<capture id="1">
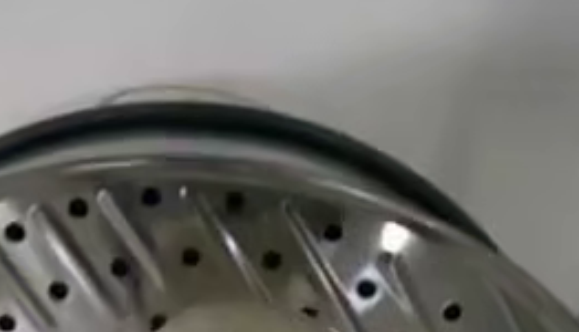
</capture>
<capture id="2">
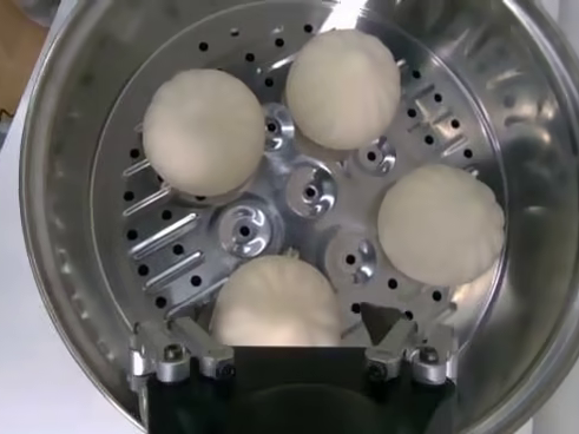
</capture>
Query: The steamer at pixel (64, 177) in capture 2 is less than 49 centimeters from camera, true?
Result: yes
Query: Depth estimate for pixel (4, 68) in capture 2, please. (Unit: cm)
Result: 117.5 centimeters
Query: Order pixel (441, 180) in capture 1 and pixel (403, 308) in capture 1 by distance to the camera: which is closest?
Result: pixel (403, 308) in capture 1
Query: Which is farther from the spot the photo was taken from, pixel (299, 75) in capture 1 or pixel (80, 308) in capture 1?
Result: pixel (299, 75) in capture 1
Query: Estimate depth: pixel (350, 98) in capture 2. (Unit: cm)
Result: 23.2 centimeters
